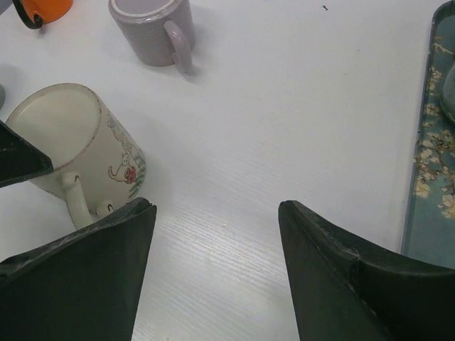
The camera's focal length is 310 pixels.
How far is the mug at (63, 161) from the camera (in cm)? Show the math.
Physical size ~ 9.3 cm
Edges: (35, 184), (116, 119)
Apparent size = sqrt((116 - 35)**2 + (184 - 119)**2) = 104 px
Distance from the camera = focal length * physical size / apparent size = 310 * 9.3 / 104 = 27.7 cm
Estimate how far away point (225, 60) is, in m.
0.43
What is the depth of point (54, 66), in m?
0.47
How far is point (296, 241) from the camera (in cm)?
11.9
